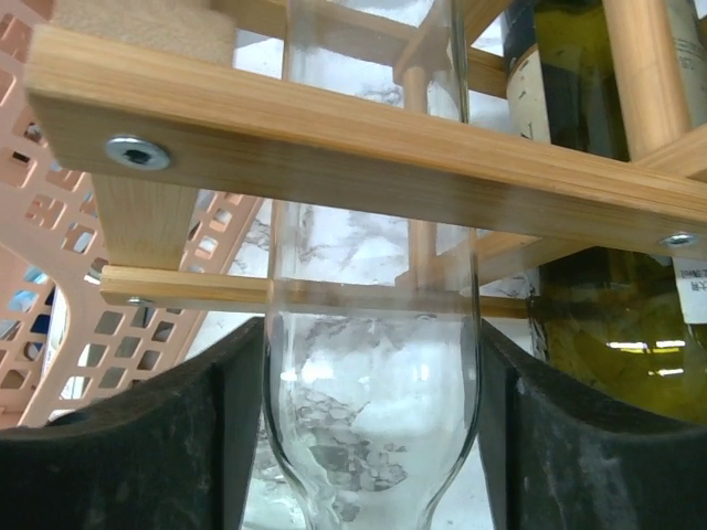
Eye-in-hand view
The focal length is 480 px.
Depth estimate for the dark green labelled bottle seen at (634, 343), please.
It's about 141 mm away.

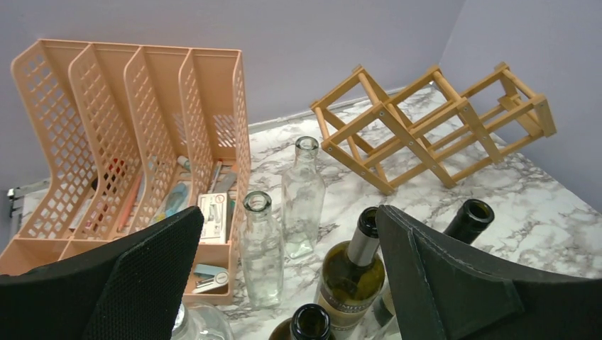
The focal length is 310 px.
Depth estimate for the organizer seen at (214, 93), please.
It's about 562 mm away.

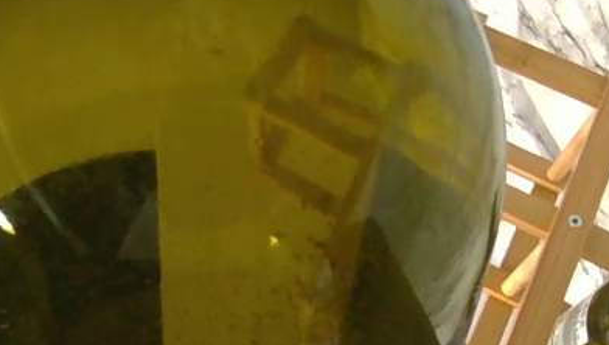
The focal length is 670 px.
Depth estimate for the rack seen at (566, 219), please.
It's about 402 mm away.

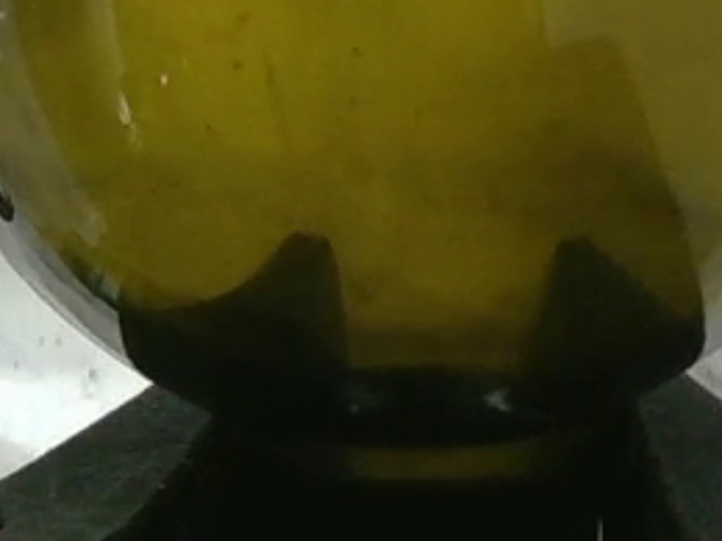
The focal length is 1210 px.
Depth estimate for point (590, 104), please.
It's about 68 mm away.

